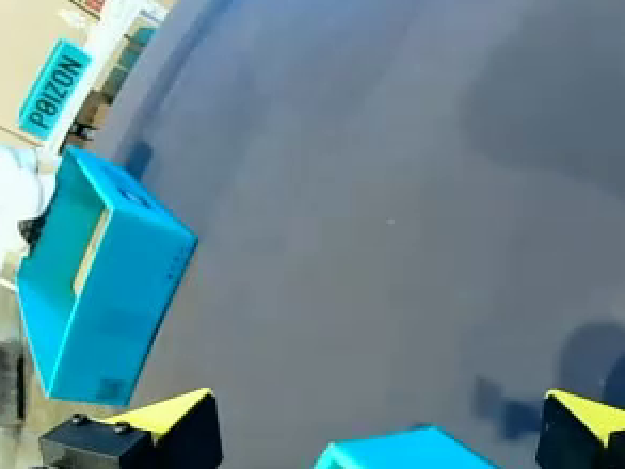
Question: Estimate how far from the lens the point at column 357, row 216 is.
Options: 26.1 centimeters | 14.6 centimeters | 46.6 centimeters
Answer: 46.6 centimeters

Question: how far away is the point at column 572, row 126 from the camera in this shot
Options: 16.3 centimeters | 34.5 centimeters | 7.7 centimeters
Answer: 34.5 centimeters

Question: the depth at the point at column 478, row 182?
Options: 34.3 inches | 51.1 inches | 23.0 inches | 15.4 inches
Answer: 15.4 inches

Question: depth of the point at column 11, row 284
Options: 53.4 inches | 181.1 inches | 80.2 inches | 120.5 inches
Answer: 80.2 inches

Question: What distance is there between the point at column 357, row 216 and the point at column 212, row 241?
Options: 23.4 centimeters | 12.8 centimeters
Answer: 23.4 centimeters

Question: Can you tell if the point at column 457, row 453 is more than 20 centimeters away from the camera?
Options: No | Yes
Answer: Yes

